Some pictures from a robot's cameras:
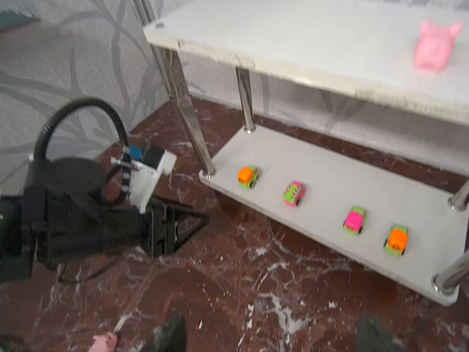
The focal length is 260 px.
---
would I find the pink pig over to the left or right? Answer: left
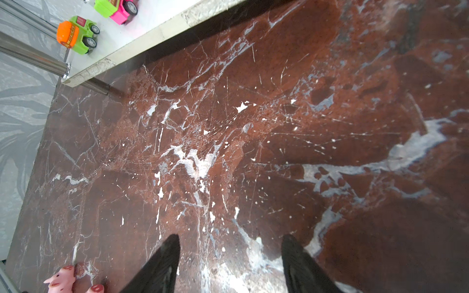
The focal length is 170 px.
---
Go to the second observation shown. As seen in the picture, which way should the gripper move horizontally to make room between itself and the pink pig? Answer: right
